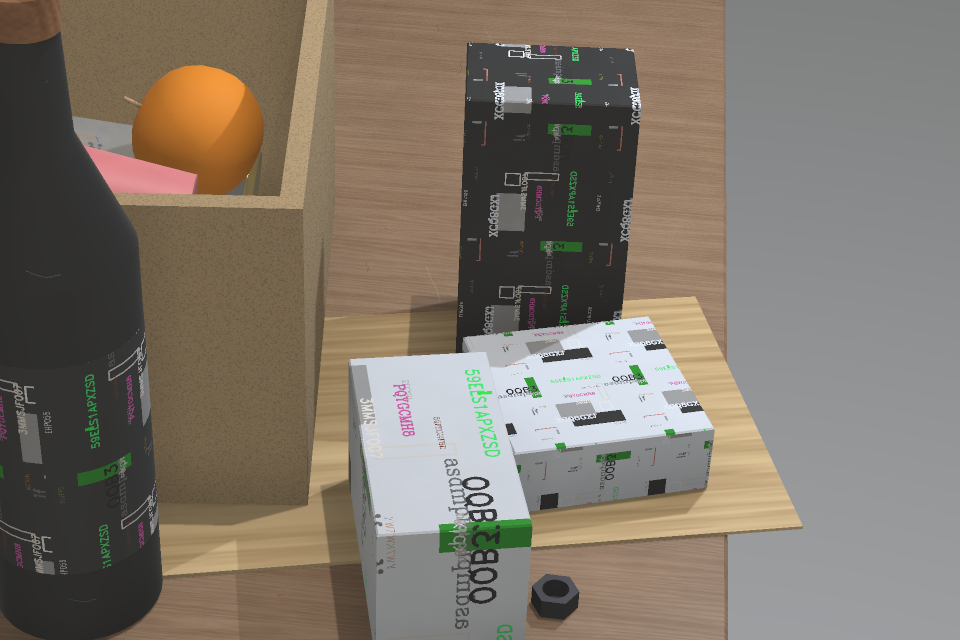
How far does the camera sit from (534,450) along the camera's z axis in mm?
923

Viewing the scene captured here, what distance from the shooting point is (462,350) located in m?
1.008

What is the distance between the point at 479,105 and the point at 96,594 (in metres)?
0.309

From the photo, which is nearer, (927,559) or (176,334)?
(176,334)

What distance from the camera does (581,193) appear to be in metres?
0.988

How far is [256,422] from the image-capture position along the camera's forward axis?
913mm

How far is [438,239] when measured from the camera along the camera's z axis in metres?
1.163

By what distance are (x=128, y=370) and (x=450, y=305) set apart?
332 mm

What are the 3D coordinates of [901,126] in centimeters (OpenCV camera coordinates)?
(66.7, -30.6, 300.5)

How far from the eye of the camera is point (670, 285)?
44.43 inches

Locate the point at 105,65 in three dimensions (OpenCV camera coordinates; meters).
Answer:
(-0.222, -0.151, 1.125)

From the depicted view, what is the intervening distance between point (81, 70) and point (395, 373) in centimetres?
33.9

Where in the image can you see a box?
(545, 186)

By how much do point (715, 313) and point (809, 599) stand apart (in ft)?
3.380

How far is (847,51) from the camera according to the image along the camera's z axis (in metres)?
3.229

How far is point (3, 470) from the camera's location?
2.650ft

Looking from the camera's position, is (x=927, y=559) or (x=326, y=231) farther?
(x=927, y=559)

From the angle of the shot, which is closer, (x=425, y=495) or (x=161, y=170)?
(x=425, y=495)
